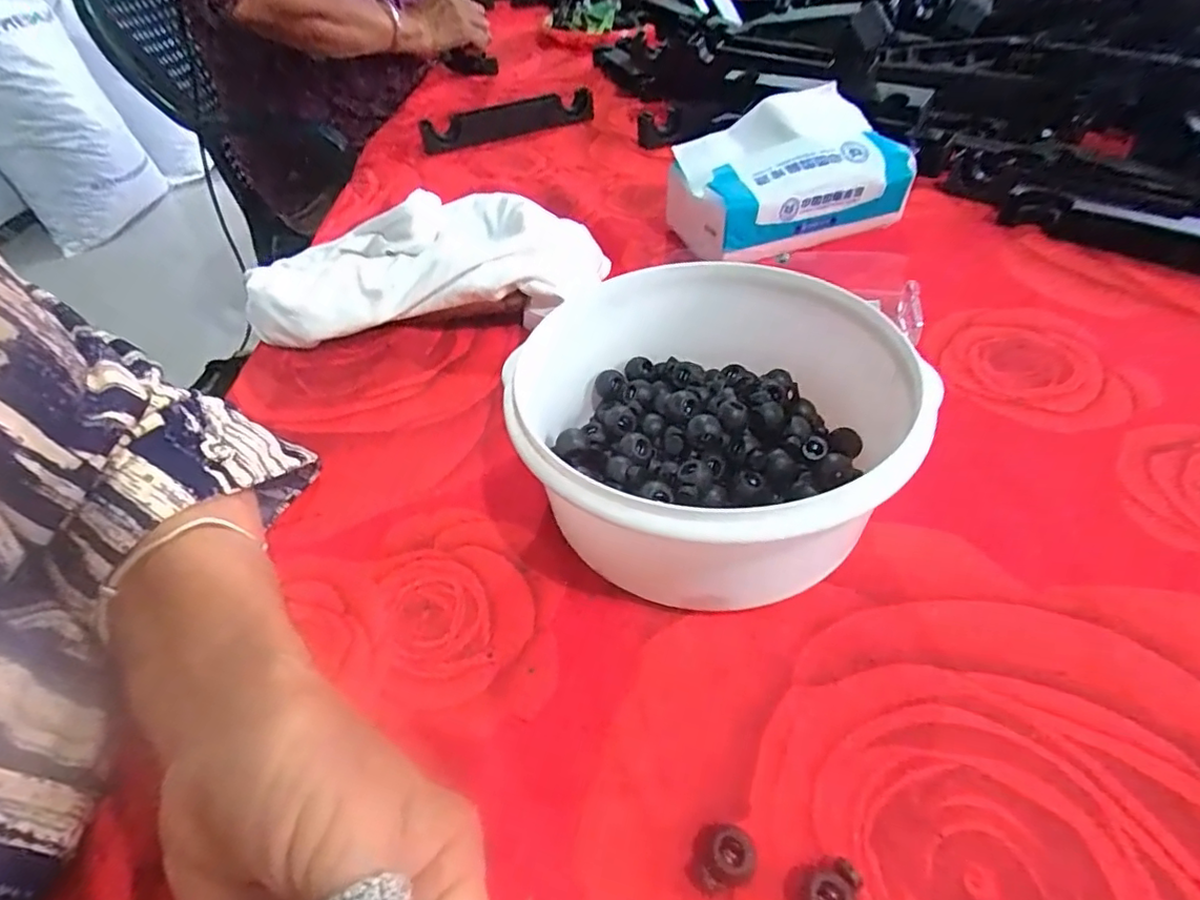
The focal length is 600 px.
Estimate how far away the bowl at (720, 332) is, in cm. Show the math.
Endpoints: (503, 400), (943, 400)
True size ≈ 19.4 cm
Apparent size = 943 - 503 = 440 px
Distance from the camera = focal length * true size / apparent size = 600 * 19.4 / 440 = 26.5 cm
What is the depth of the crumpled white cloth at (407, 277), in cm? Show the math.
Endpoints: (245, 291), (609, 260)
True size ≈ 25.1 cm
Apparent size = sqrt((609 - 245)^2 + (291 - 260)^2) = 365 px
Distance from the camera = focal length * true size / apparent size = 600 * 25.1 / 365 = 41.3 cm
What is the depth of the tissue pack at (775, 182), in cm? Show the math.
Endpoints: (666, 221), (912, 152)
True size ≈ 19.0 cm
Apparent size = sqrt((912 - 666)^2 + (221 - 152)^2) = 255 px
Distance from the camera = focal length * true size / apparent size = 600 * 19.0 / 255 = 44.7 cm
